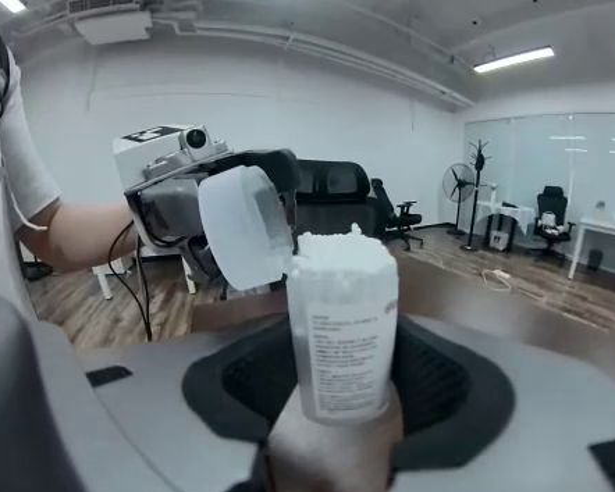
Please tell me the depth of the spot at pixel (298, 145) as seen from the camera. About 2.64 meters
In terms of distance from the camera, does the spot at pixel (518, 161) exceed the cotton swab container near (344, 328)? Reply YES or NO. YES
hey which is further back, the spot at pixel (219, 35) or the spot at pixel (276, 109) The spot at pixel (276, 109)
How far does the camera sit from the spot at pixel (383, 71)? About 2.23 meters
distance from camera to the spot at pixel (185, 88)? About 2.05 meters
